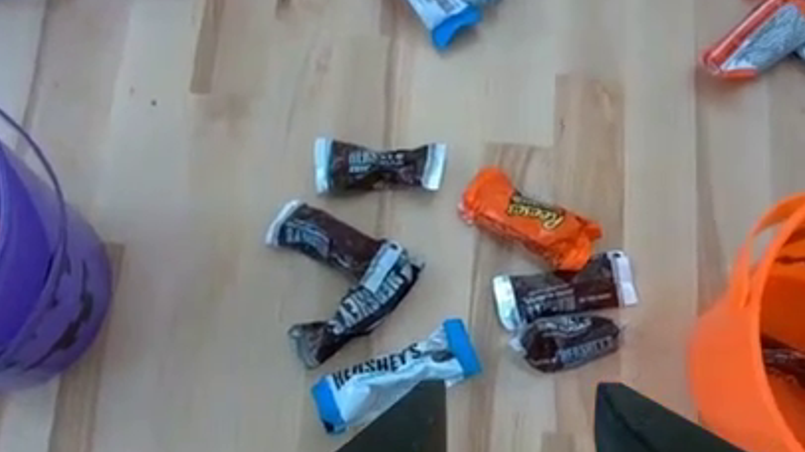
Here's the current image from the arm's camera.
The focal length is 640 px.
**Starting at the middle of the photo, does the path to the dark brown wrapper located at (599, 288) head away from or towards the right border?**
towards

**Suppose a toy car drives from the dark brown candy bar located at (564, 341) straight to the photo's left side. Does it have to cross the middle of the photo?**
yes

